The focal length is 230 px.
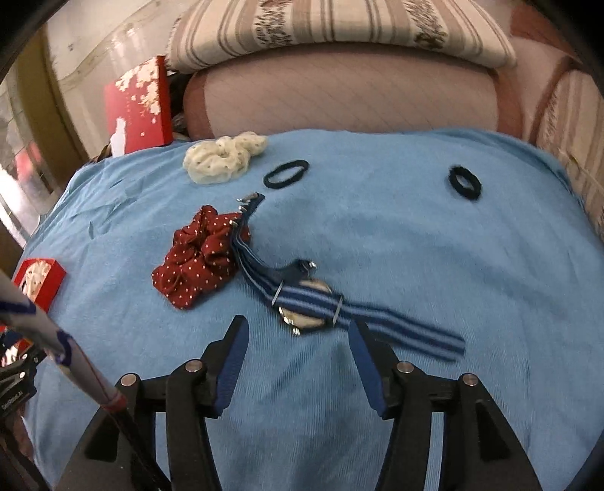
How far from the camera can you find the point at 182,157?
36.2 cm

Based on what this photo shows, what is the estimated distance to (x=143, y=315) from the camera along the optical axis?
164 millimetres

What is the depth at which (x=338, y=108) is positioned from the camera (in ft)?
1.167

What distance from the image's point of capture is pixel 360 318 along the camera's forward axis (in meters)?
0.140

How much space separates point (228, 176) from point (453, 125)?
41.8 centimetres

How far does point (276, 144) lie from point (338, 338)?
1.019ft

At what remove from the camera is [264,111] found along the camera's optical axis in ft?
1.256

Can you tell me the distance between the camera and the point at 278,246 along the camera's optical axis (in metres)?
0.187

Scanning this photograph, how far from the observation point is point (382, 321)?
0.437 ft

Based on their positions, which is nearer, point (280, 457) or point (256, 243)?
point (280, 457)

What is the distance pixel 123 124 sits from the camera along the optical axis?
38.5 centimetres

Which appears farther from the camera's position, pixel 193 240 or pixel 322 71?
pixel 322 71

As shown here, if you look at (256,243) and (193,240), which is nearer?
(193,240)

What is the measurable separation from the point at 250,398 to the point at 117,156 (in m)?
0.682

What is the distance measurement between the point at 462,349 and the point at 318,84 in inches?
17.40

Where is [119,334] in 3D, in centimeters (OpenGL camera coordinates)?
(-15.9, -6.6, -15.3)

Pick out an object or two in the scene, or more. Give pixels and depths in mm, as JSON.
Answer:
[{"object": "striped-strap watch", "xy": [305, 302], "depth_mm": 149}, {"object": "red scrunchie", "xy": [196, 257], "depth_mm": 155}]

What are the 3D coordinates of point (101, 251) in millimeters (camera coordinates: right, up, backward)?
(-262, 12, -224)
